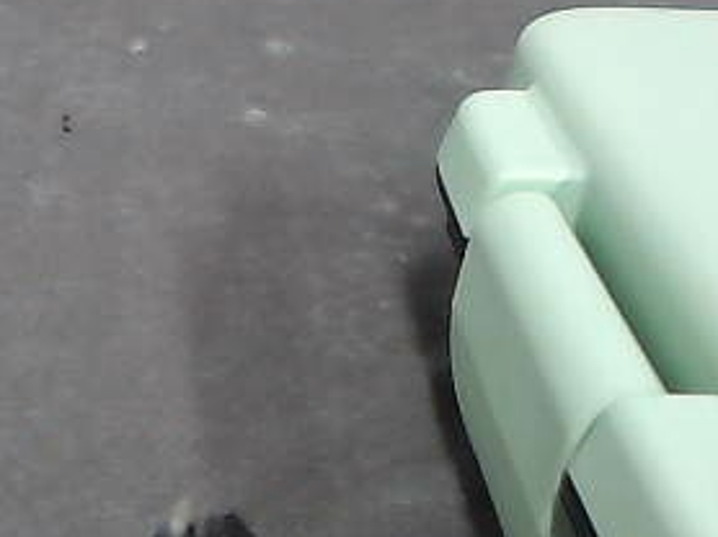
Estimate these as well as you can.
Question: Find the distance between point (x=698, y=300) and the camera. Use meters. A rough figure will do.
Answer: 0.23 m

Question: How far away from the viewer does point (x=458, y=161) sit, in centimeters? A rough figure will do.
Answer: 31 cm

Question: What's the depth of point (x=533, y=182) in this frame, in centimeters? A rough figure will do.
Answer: 28 cm

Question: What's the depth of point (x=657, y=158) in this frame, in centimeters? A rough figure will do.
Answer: 27 cm

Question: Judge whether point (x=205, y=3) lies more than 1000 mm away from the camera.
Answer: nope

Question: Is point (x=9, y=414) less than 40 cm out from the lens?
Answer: yep

